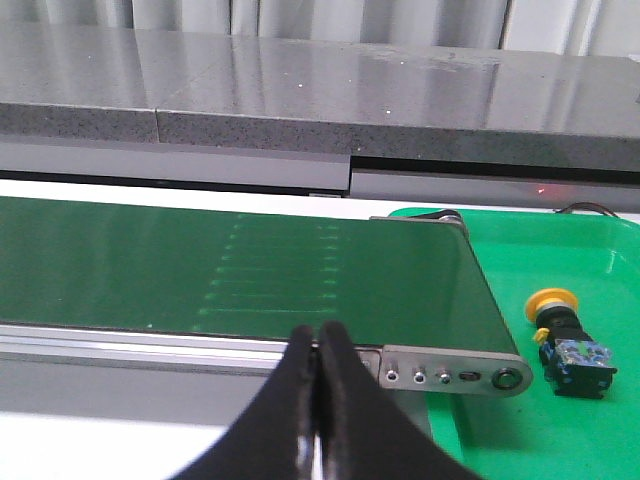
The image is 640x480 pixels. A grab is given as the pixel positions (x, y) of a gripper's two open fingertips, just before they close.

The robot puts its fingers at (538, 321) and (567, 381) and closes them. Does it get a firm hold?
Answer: No

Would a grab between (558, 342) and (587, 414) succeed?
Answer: No

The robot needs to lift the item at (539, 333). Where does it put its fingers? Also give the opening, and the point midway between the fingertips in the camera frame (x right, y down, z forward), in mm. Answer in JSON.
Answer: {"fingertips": [[501, 325], [619, 367]], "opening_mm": 81, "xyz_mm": [178, 87, 367]}

